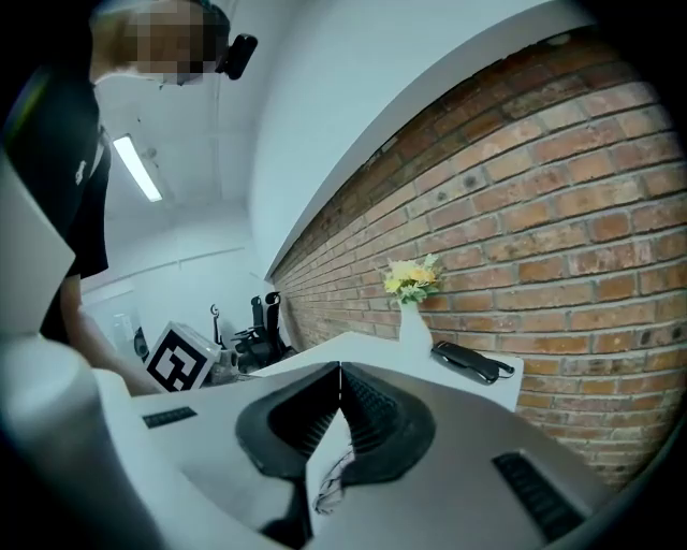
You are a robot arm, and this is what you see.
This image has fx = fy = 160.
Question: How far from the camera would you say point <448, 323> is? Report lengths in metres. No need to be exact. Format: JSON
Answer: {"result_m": 0.42}

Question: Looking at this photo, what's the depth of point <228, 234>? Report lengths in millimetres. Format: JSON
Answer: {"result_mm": 2423}

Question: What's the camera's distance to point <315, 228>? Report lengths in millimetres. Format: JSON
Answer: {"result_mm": 954}

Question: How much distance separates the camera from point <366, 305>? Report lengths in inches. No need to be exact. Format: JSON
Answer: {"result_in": 28}

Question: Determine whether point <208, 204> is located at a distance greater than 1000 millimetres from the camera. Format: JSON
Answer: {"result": true}

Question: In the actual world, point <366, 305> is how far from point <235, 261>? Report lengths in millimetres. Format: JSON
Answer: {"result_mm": 2655}

